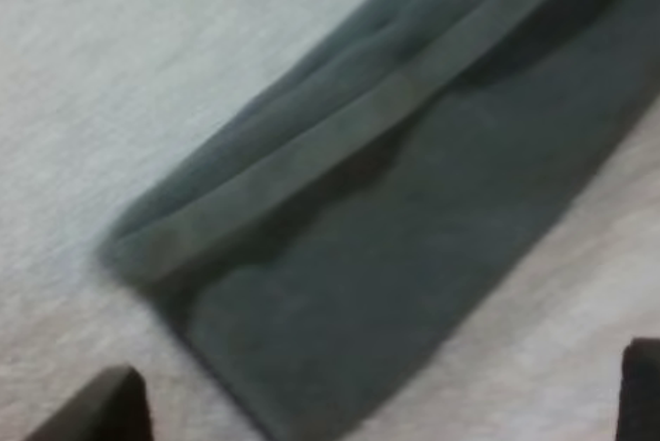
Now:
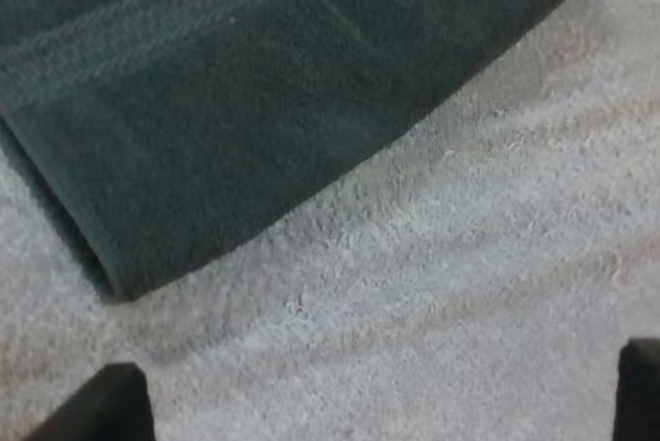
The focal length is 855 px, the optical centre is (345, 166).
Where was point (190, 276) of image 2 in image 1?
[367, 422]
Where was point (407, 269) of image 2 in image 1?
[598, 363]
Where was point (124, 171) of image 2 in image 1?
[279, 326]
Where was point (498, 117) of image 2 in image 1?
out of view
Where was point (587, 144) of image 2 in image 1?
out of view
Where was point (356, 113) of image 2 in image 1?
[506, 204]
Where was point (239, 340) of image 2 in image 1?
out of view
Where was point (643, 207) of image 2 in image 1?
out of view
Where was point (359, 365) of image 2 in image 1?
out of view
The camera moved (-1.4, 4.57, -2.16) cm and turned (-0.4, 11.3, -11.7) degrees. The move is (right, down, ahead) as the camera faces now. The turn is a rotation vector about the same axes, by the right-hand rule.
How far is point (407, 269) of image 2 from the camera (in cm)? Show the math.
Match in image 1: (598, 363)
Lens distortion: small
Corrected for the turn = (598, 363) rotated by (0.4, -11.3, 11.7) degrees = (381, 379)
Shift in y = 379 - 269 = 110 px
Pixels from centre = 379 - 166 = 213 px
Depth = (focal length × move down - pixels from centre × move ahead) / shift = (855 × 4.57 - 213 × (-2.16)) / 110 = (3907.35 - (-460.08)) / 110 = 4367.43 / 110 = 39.7 cm
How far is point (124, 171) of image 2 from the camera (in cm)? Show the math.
Match in image 1: (279, 326)
Lens distortion: small
Corrected for the turn = (279, 326) rotated by (0.4, -11.3, 11.7) degrees = (74, 291)
Shift in y = 291 - 171 = 120 px
Pixels from centre = 291 - 166 = 125 px
Depth = (focal length × move down - pixels from centre × move ahead) / shift = (855 × 4.57 - 125 × (-2.16)) / 120 = (3907.35 - (-270)) / 120 = 4177.35 / 120 = 34.8 cm
